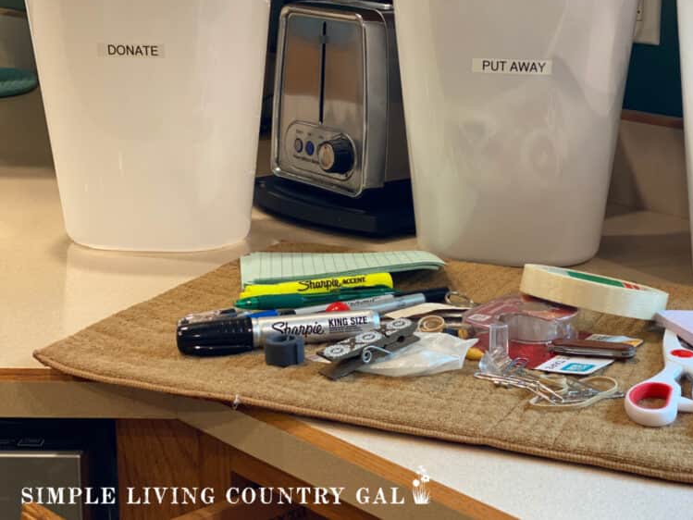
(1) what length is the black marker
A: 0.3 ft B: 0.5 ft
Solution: B
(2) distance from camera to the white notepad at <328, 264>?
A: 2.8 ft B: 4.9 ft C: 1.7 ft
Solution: B
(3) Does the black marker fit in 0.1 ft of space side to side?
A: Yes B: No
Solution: A
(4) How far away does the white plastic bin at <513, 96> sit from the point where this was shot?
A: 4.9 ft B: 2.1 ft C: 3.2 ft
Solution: A
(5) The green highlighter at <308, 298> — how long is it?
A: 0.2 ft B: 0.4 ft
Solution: B
